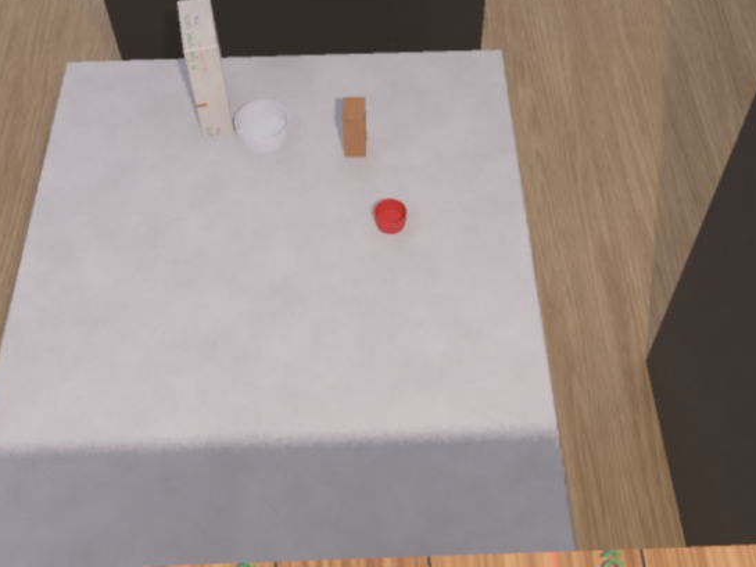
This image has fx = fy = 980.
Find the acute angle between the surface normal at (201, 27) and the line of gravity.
0 degrees
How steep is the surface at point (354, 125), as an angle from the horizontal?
89 degrees
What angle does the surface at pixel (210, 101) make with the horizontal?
90 degrees
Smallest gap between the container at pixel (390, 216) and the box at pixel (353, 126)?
82 mm
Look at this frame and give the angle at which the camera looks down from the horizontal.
56 degrees
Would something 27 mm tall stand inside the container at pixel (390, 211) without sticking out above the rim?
nope
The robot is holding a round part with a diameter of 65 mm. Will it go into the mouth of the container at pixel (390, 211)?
nope
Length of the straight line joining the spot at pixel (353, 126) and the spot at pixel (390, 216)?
111 mm
